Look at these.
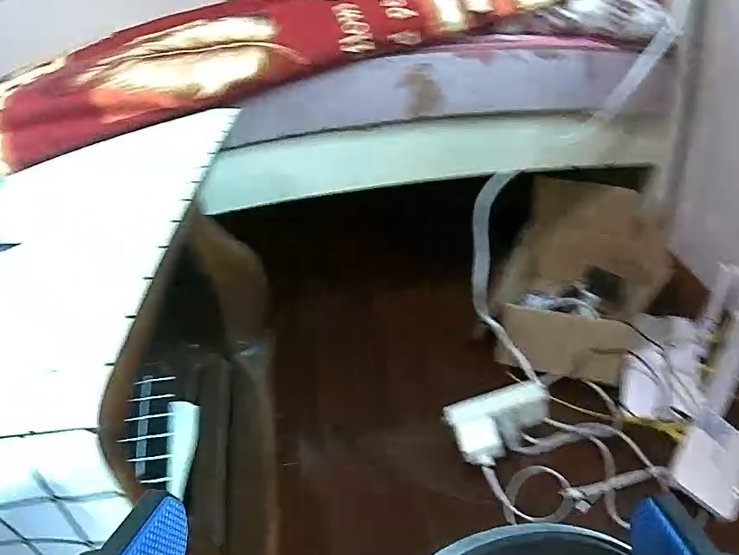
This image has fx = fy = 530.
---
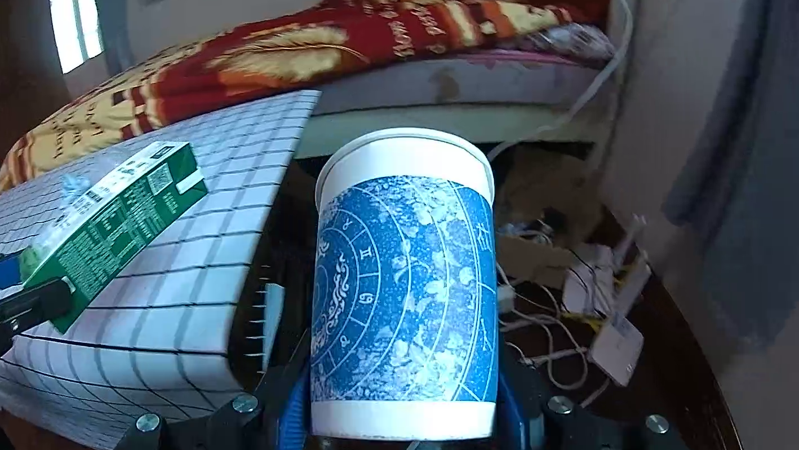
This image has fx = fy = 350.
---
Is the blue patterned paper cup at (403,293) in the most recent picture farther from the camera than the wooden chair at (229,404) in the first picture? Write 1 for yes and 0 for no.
0
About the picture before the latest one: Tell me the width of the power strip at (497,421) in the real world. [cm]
about 8.6 cm
